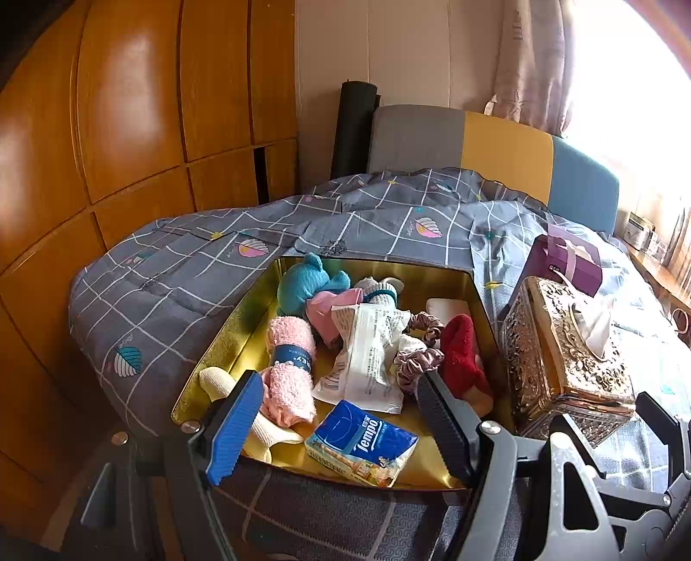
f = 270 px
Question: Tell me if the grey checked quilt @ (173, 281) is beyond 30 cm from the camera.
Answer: yep

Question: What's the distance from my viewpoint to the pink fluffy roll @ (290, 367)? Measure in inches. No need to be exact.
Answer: ~9 in

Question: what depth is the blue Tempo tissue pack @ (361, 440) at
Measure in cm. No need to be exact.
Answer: ~18 cm

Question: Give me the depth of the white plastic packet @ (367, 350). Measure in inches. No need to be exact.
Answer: ~9 in

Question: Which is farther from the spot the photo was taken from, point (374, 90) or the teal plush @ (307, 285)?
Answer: point (374, 90)

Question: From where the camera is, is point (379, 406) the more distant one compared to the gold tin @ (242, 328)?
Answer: nope

